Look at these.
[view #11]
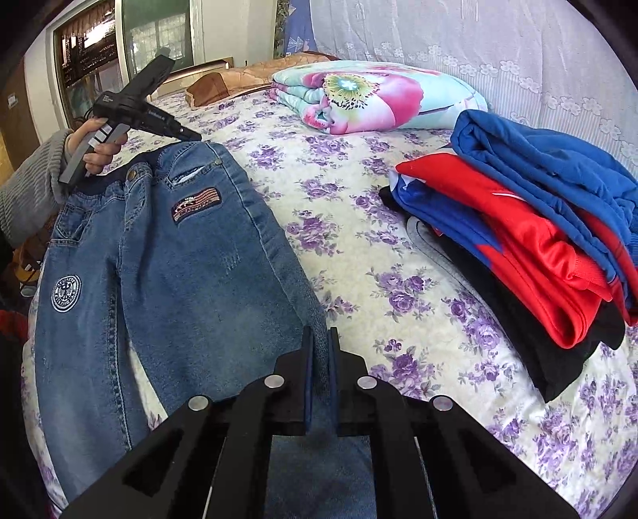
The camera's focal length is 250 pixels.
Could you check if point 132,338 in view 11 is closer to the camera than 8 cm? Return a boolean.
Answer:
False
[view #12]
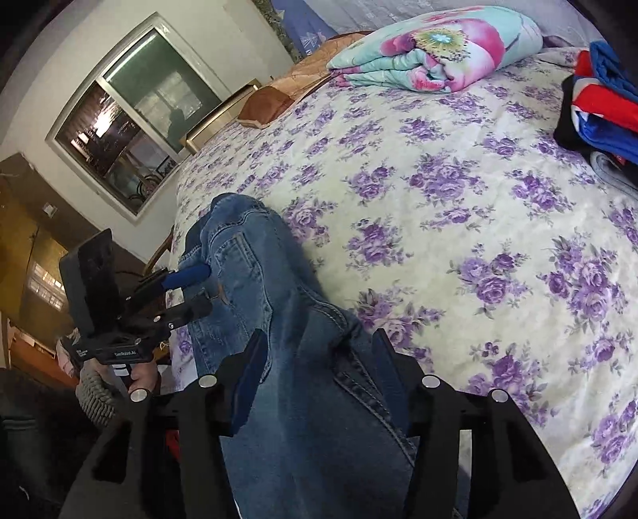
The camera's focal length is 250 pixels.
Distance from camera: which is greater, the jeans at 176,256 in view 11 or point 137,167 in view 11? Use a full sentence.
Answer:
When the jeans at 176,256 in view 11 and point 137,167 in view 11 are compared by camera distance, the farther is point 137,167 in view 11.
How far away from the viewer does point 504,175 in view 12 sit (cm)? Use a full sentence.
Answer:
Relative to the camera, point 504,175 in view 12 sits at a depth of 16.9 cm.
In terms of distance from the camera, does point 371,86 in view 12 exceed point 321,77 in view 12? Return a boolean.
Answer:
False
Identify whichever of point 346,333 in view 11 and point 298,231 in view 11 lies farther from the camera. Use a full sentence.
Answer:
Between point 346,333 in view 11 and point 298,231 in view 11, the object deeper in the scene is point 298,231 in view 11.
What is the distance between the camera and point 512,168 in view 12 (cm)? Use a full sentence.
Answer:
Judging by eye, point 512,168 in view 12 is 16.7 cm from the camera.
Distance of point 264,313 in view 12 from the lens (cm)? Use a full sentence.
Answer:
The distance from the camera to point 264,313 in view 12 comes out to 18.8 cm.
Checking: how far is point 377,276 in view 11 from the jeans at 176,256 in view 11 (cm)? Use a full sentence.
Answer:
The estimated distance from the jeans at 176,256 in view 11 to point 377,276 in view 11 is 18.8 cm.
